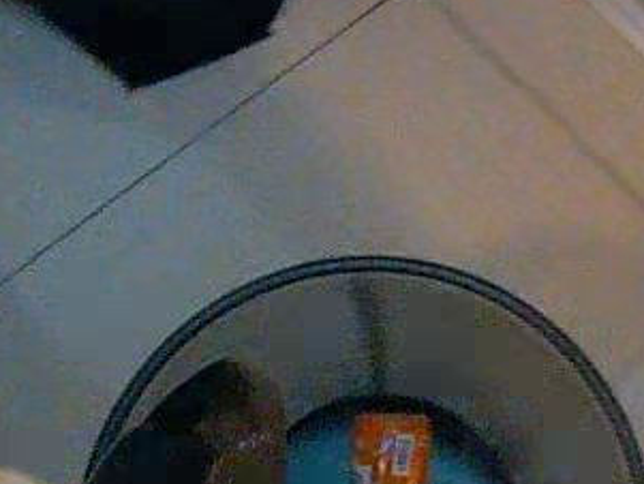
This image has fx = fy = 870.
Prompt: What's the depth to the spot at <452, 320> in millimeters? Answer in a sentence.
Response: It's about 457 mm away.

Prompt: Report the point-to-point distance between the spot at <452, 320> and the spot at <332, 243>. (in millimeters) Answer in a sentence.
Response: I get 244 mm.

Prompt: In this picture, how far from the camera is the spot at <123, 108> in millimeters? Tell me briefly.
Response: About 751 mm from the camera.

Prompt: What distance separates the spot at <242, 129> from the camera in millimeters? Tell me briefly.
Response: Maybe 731 mm.

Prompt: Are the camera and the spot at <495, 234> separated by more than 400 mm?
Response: Yep

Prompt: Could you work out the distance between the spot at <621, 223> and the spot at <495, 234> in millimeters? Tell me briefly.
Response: 102 mm

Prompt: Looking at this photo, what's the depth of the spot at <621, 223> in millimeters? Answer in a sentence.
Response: It's 672 mm away.

